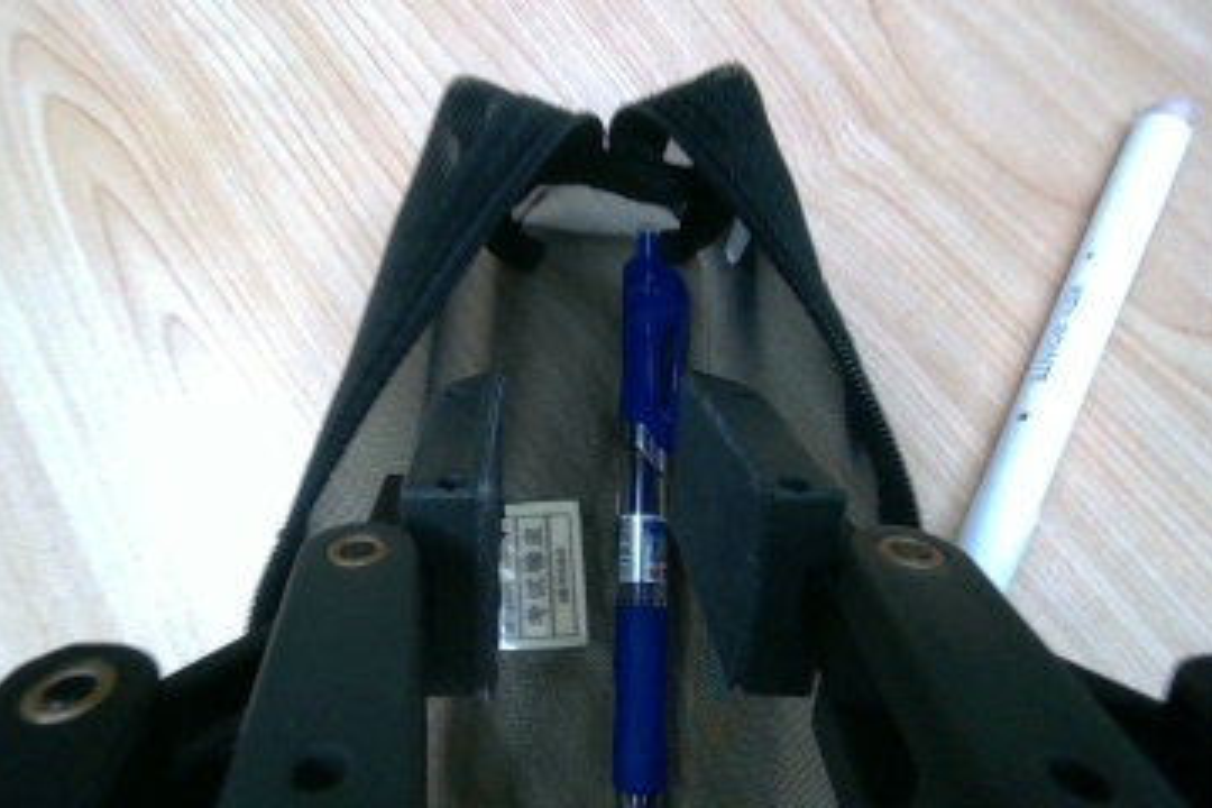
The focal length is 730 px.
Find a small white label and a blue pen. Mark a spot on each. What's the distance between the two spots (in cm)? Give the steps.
Small white label: pixel (543, 590), depth ≈ 17.4 cm
Blue pen: pixel (648, 506), depth ≈ 16.9 cm
Gap in the image plane ≈ 3.2 cm
Depth gap = 17.4 - 16.9 = 0.5 cm
Straight-line distance = √(gap in the image plane² + depth gap²) = √(3.2² + 0.5²) = 3.2 cm
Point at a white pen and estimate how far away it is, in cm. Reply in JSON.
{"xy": [1079, 318], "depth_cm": 17.4}
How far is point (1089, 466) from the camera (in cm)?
17.5
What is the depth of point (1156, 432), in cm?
17.7
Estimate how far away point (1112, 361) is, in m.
0.18
